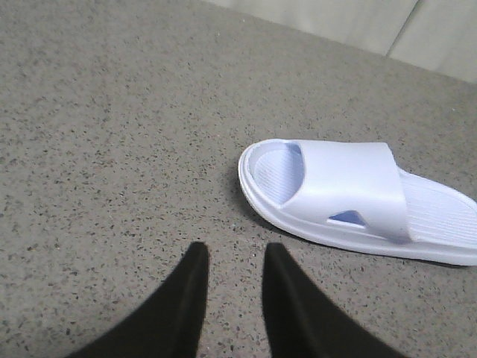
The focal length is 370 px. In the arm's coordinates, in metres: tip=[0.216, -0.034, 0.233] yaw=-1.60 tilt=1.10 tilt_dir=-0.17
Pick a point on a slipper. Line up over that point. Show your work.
Slipper: at (341, 195)
Going straight down, the gripper lands: below the picture
Gap right in the picture ≈ 0.106 m
Gap up in the picture ≈ 0.111 m
Picture right, in the arm's axes = (cos(yaw), sin(yaw)) = (cos(-1.60), sin(-1.60)) = (-0.029, -1.000)
Picture up, in the arm's axes = (-sin(yaw), cos(yaw)) = (1.000, -0.029)
Move = gap right · picture right + gap up · picture up = 0.106 · (-0.029, -1.000) + 0.111 · (1.000, -0.029) = (0.108, -0.109) m
New position = tip + move = (0.216, -0.034) + (0.108, -0.109) = (0.324, -0.143) m
Length of the move = √(0.108² + (-0.109)²) = 0.153 m
Already lined up (within 0.02 m)? 0.153 ≥ 0.02, so no
